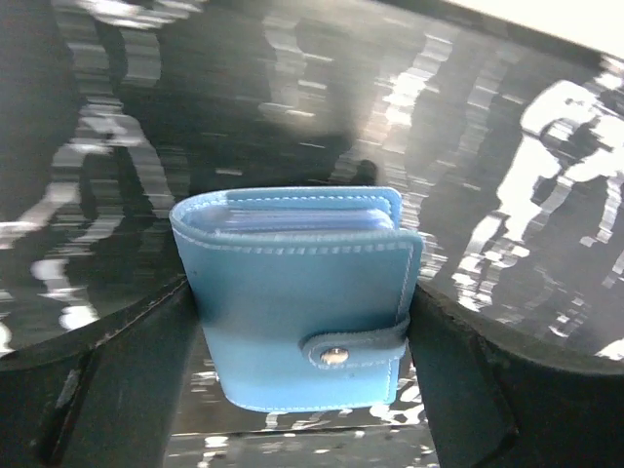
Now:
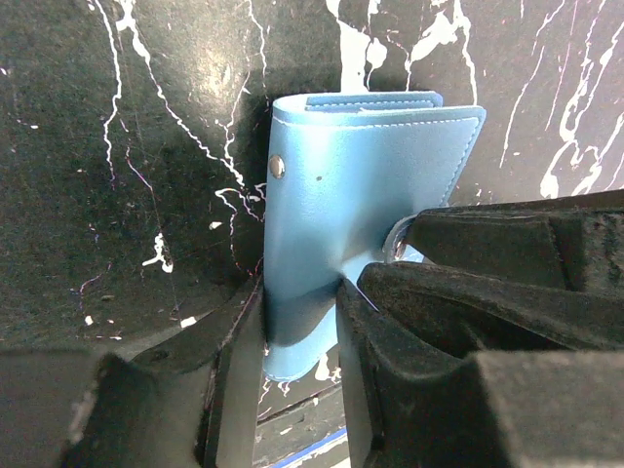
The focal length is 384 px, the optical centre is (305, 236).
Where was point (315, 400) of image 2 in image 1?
[358, 432]
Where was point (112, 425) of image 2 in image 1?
on the gripper
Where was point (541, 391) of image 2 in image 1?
on the gripper
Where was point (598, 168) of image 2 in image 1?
out of view
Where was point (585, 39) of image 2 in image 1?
out of view
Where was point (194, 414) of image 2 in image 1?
on the gripper
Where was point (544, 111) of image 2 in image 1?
out of view
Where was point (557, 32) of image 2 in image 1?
out of view
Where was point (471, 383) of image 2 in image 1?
on the gripper
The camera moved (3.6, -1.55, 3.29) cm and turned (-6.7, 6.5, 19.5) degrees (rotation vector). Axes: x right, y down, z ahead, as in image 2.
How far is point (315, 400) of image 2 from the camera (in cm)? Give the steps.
Same point in image 1: (358, 432)
Lens distortion: small
Without the rotation = (358, 432) rotated by (6.7, -6.5, -19.5) degrees = (364, 357)
Shift in x = 364 - 315 = 49 px
Pixels from centre = 364 - 305 = 59 px
Depth = (focal length * move right - pixels from centre * move ahead) / shift = (384 * 3.6 - 59 * 3.29) / 49 = (1382.4 - 194.11) / 49 = 1188.29 / 49 = 24.3 cm
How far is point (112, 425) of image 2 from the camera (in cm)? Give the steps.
Same point in image 1: it moves with the camera, so can't triangulate
Depth ~ 3.5 cm
